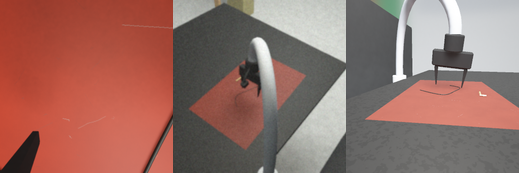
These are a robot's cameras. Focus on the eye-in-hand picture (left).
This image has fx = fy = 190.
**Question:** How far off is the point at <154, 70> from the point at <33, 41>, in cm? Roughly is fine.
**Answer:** 9 centimetres

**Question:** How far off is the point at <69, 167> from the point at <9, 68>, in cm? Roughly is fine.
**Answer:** 9 centimetres

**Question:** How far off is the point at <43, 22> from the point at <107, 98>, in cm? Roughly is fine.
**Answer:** 7 centimetres

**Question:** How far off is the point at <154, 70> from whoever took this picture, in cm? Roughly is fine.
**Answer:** 13 centimetres

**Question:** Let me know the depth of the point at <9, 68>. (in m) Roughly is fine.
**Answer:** 0.14 metres

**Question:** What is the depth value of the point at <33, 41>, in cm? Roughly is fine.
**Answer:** 13 centimetres

